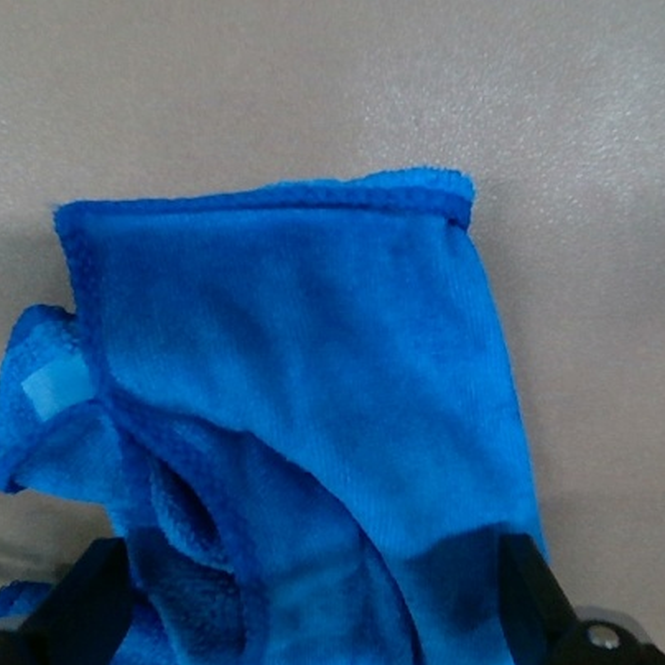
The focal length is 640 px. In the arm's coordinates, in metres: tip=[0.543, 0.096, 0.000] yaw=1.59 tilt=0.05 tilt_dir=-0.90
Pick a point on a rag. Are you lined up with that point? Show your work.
Rag: at (303, 413)
Where the gripper would land: (314, 548)
Error right in the image ≈ 0.001 m
Error up in the image ≈ 0.042 m
Image right, in the arm's axes = (cos(yaw), sin(yaw)) = (cos(1.59), sin(1.59)) = (-0.019, 1.000)
Image up, in the arm's axes = (-sin(yaw), cos(yaw)) = (-1.000, -0.019)
Move = error right × image right + error up × image up = 0.001 × (-0.019, 1.000) + 0.042 × (-1.000, -0.019) = (-0.042, 0.000) m
Goal = tip + move = (0.543, 0.096) + (-0.042, 0.000) = (0.501, 0.096) m
Distance to move = √((-0.042)² + 0.000²) = 0.042 m
Lined up (within 0.02 m)? 0.042 ≥ 0.02, so no
